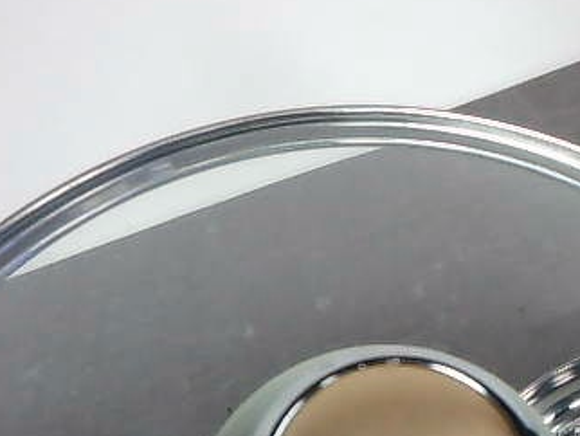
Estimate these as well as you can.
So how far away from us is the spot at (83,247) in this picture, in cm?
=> 84.1 cm
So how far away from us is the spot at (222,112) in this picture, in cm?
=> 77.4 cm
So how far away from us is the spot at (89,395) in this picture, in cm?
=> 68.2 cm
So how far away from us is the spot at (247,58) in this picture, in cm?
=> 75.3 cm
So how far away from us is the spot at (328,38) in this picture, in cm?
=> 75.7 cm
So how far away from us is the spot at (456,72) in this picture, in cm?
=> 79.9 cm
